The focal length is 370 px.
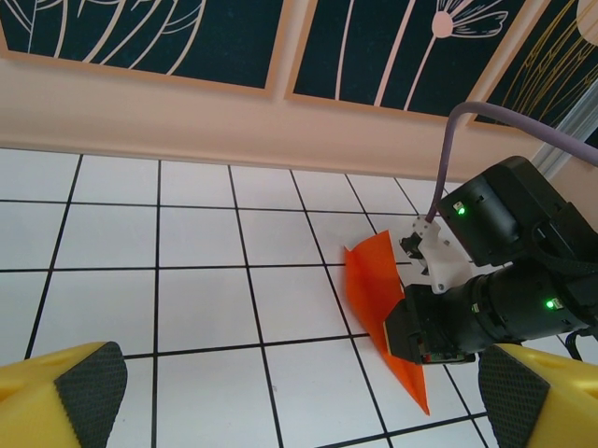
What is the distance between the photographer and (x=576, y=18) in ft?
1.884

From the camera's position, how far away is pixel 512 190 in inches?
9.86

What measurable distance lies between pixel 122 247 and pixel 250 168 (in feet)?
0.775

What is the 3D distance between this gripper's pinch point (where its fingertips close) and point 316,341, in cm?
30.5

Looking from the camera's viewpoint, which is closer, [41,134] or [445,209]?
[445,209]

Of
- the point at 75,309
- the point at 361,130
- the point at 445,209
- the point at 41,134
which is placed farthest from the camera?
the point at 361,130

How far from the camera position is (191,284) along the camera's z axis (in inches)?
15.58

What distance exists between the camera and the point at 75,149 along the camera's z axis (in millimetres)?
511

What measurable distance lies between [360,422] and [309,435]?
51 mm

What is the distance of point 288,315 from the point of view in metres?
0.401

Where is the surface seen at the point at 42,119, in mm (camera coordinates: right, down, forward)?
(-338, -142, 485)

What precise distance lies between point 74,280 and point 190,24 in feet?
1.072

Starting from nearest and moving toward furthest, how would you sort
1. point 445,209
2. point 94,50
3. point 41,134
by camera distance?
point 445,209, point 94,50, point 41,134

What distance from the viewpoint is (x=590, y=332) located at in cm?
23.5

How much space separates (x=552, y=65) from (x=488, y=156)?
18.5 centimetres

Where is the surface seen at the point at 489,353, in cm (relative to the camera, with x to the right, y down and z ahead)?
(4.7, 3.1, 9.1)

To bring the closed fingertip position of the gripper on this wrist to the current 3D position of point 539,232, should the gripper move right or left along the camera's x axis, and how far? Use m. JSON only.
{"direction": "right", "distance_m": 0.157}

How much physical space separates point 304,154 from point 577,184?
56.2 centimetres

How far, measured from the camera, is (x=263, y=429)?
1.020ft

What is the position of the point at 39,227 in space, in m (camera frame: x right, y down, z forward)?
(-0.278, 0.001, 0.396)

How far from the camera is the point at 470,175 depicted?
77.0 cm

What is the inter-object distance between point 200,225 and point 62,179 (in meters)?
0.181

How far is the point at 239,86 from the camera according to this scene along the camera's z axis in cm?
51.9

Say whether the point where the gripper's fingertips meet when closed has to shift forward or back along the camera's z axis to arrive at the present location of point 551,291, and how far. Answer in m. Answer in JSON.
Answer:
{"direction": "forward", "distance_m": 0.143}

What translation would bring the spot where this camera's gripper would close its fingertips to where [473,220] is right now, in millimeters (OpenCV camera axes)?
(125, -38, 171)

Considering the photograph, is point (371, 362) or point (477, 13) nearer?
point (371, 362)

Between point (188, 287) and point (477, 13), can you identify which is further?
point (477, 13)
